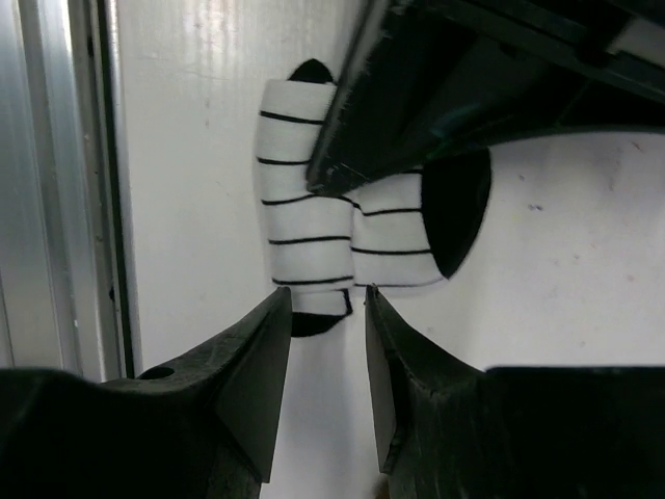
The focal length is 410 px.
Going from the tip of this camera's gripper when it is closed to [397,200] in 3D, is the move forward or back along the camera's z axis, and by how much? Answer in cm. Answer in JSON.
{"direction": "forward", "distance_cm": 2.9}

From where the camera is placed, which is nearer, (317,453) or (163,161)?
(163,161)

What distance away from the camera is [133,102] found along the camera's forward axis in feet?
0.54

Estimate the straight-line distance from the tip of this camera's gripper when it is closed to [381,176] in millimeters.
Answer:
49

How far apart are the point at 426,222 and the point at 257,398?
0.370 ft

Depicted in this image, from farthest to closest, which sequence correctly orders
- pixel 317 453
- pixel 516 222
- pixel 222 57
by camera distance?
1. pixel 317 453
2. pixel 516 222
3. pixel 222 57

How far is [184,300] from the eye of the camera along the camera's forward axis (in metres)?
0.19

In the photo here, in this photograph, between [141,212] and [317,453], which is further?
[317,453]

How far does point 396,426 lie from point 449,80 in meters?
0.10

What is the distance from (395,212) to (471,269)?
47 millimetres

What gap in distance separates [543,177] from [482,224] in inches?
1.35

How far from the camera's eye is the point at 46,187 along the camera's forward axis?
169mm

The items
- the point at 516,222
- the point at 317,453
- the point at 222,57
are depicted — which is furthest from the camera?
the point at 317,453

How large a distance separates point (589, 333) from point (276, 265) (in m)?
0.16

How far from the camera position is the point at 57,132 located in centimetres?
16.4

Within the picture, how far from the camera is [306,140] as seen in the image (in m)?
0.16

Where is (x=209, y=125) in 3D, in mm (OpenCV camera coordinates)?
(-54, -51, 168)

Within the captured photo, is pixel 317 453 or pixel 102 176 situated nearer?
pixel 102 176

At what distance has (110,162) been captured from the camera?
0.557ft

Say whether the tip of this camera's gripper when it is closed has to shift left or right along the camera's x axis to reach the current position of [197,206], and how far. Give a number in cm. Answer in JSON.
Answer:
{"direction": "left", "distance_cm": 5.6}

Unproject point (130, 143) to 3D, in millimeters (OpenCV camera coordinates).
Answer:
(-87, -43, 168)

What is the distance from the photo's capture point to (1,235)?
0.563ft

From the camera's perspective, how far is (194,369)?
0.08 meters

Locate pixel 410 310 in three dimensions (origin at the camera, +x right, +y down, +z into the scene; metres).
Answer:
(0.033, 0.030, 0.195)

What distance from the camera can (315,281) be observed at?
17.3 centimetres

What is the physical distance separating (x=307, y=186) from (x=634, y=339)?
185 millimetres

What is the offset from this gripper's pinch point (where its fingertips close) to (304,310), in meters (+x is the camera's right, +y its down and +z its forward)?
(-0.010, 0.009, 0.027)
